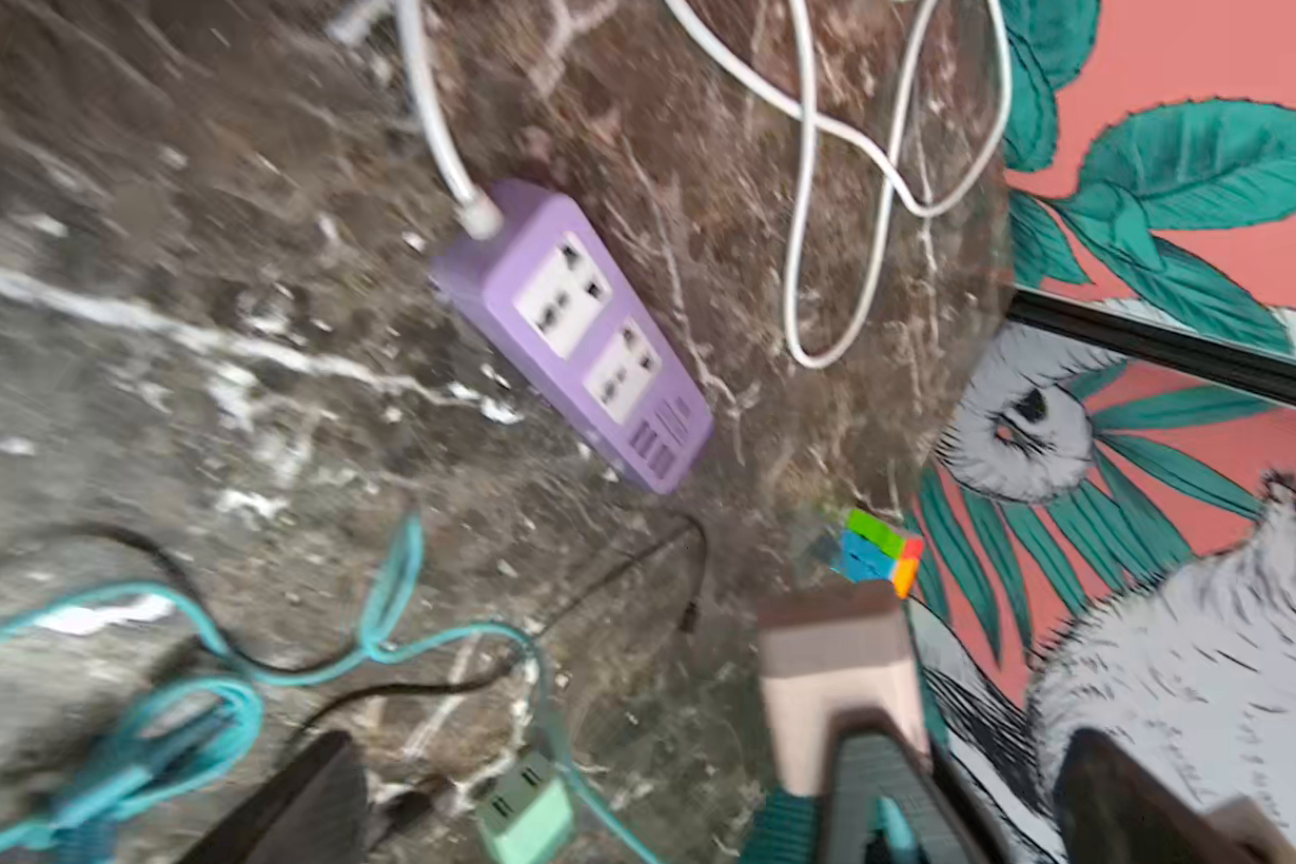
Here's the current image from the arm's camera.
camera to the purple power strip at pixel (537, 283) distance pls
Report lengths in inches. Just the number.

10.0

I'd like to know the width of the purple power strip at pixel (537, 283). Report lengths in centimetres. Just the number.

5.2

